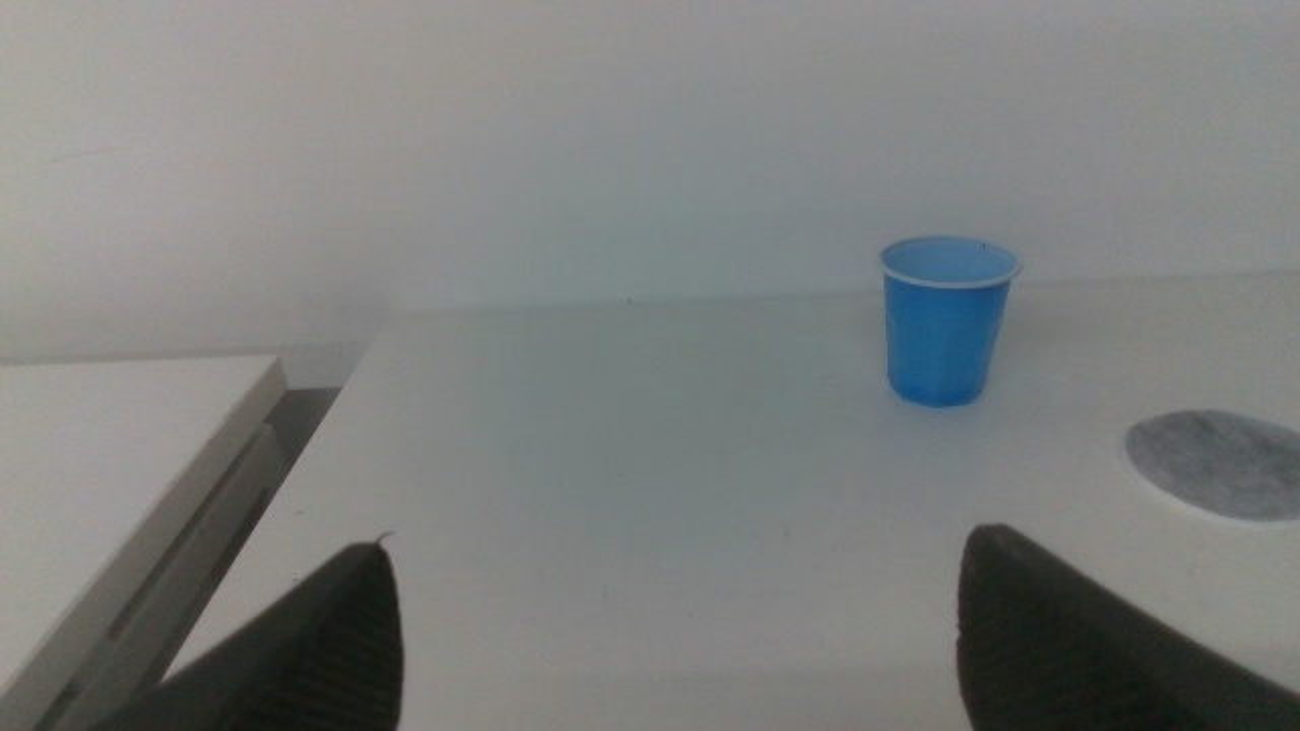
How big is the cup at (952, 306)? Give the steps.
Real size ≈ 9.5 cm
Opposite edges: (948, 239), (960, 403)
Size in the image = √((960 − 948)² + (403 − 239)²) = 164 px
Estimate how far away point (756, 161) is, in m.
0.60
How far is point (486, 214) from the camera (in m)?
0.62
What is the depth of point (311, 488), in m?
0.47
